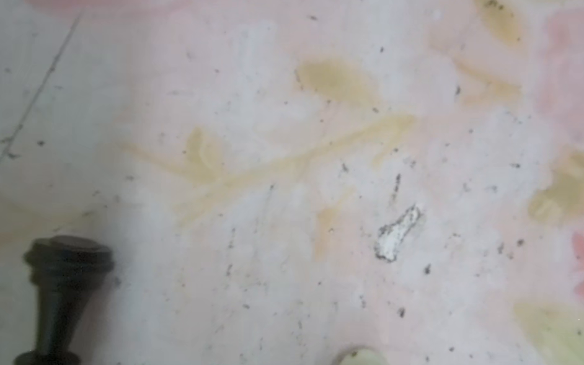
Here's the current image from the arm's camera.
<question>What's the z-distance of point x=580, y=95 from the camera? (Unit: centimeters)</question>
<answer>12.4cm.</answer>
<question>What's the z-distance of point x=192, y=84 from the camera? (Unit: centimeters)</question>
<answer>12.6cm.</answer>
<question>What's the z-distance of point x=55, y=112 from the camera? (Unit: centimeters)</question>
<answer>12.5cm.</answer>
<question>What's the z-distance of point x=13, y=13 from the camera? (Unit: centimeters)</question>
<answer>12.9cm.</answer>
<question>What's the z-distance of point x=227, y=171 from the camera? (Unit: centimeters)</question>
<answer>12.2cm.</answer>
<question>What's the z-distance of point x=430, y=281 from the camera? (Unit: centimeters)</question>
<answer>11.6cm.</answer>
<question>Find the depth of point x=105, y=18. (Unit: centimeters)</question>
<answer>12.9cm.</answer>
